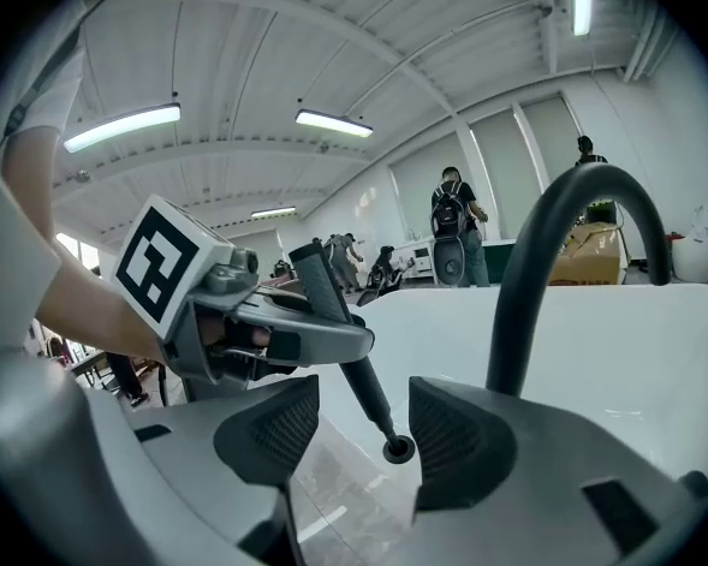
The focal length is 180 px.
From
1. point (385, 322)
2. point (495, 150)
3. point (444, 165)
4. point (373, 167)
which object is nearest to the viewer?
point (385, 322)

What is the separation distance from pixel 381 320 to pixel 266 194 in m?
5.246

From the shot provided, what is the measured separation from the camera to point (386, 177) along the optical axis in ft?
13.826

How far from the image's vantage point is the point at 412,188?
12.930ft

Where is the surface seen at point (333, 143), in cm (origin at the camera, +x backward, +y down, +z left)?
(-333.7, -297.3, 43.5)

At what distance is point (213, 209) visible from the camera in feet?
12.694

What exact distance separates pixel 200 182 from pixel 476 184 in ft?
18.386

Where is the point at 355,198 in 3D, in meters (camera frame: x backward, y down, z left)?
(-5.080, -2.468, -0.034)

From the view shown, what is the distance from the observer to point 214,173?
288.4 centimetres

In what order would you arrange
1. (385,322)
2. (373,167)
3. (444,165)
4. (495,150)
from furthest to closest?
(373,167), (444,165), (495,150), (385,322)

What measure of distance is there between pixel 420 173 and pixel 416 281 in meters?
2.501

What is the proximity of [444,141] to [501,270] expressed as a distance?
289.9 cm

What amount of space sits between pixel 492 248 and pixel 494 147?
80.97 inches

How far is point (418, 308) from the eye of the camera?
0.957 meters

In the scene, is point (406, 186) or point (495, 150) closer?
point (495, 150)

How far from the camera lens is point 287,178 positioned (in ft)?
13.916

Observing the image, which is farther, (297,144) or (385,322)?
(297,144)

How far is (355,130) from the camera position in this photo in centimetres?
248.6

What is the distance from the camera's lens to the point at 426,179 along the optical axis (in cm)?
364.9

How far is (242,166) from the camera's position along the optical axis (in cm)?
307.2

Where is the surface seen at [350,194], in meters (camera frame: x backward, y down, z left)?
(-5.155, -2.663, 0.109)

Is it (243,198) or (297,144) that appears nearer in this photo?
(297,144)

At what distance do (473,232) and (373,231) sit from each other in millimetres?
3516
